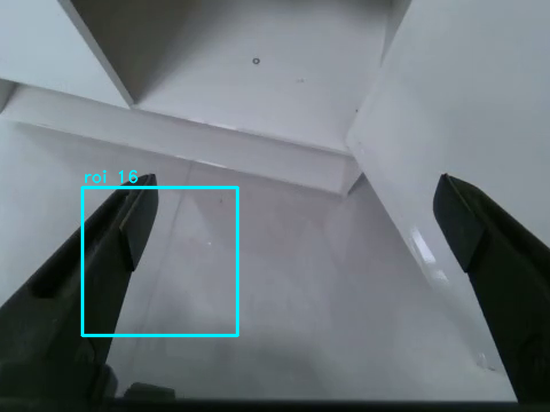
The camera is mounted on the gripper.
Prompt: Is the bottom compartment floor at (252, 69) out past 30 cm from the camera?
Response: yep

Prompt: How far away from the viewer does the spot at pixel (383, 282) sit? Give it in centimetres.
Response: 52.7

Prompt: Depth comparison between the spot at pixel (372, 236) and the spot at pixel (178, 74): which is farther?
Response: spot at pixel (372, 236)

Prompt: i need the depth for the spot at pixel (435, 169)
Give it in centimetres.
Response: 28.5

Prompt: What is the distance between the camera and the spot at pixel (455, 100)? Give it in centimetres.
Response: 23.4

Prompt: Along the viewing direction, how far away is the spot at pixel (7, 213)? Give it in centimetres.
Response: 54.3

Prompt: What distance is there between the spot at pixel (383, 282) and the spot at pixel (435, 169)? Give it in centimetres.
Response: 27.9

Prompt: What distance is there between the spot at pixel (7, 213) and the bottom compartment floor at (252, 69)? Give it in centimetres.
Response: 42.1

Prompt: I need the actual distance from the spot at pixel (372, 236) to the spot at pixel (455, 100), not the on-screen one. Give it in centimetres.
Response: 32.8

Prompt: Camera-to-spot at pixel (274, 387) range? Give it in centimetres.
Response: 49.2

